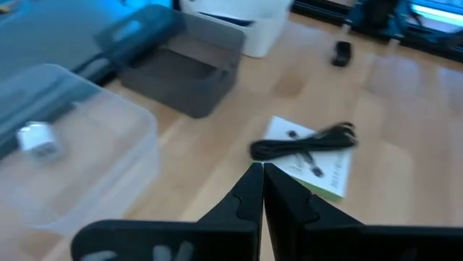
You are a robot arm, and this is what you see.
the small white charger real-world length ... 5.3 cm
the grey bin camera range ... 45.6 cm
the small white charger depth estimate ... 27.4 cm
